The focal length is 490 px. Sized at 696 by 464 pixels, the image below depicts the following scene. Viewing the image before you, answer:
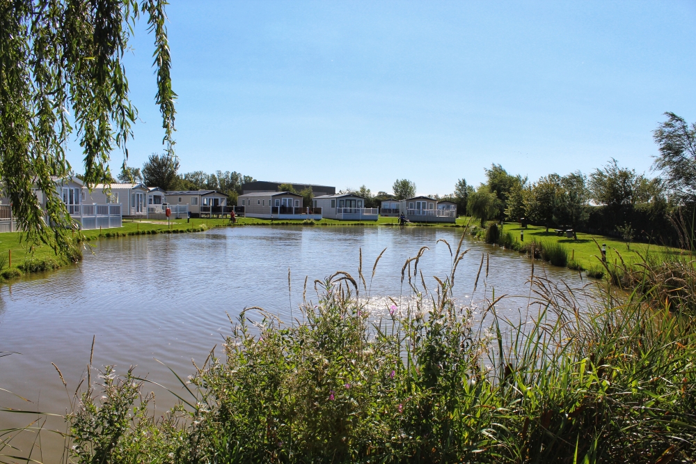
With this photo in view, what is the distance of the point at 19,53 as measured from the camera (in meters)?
3.54

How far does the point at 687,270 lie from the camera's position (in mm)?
3986

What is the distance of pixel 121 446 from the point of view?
2.51 meters

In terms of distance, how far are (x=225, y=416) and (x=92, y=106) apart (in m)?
2.53

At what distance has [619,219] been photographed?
92.2ft

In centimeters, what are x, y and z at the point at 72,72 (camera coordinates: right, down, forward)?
(-206, -119, 362)

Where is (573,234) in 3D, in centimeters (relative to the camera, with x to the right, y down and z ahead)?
(1199, 13, 2586)

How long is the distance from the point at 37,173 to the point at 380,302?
312 inches

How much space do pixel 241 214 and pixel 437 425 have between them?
55805 mm

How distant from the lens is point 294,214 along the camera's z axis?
52344 millimetres

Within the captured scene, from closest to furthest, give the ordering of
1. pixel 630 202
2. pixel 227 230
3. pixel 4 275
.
pixel 4 275, pixel 630 202, pixel 227 230

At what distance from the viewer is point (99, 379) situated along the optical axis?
18.7 ft

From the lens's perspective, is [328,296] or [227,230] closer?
[328,296]

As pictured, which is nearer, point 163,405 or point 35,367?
point 163,405

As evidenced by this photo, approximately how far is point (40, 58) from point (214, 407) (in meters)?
2.85

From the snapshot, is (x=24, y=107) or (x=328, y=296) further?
(x=24, y=107)

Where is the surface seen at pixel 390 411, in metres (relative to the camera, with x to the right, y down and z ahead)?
(0.22, 0.92, 2.51)

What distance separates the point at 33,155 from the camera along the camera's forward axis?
361 cm

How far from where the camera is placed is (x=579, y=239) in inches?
995

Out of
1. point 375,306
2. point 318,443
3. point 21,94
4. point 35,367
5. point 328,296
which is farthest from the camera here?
point 375,306

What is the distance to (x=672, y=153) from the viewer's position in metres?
24.6

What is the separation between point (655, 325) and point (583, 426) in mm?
1686

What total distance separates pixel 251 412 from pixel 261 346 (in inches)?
15.9
